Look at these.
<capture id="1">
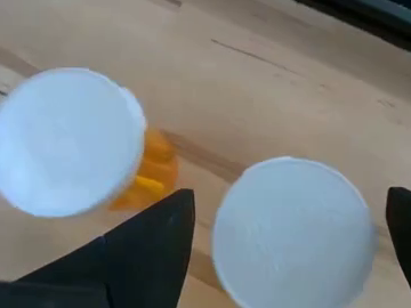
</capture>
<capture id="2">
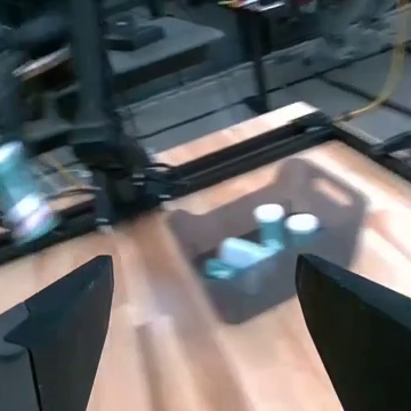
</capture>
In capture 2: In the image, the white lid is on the right.
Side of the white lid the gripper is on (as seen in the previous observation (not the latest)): right
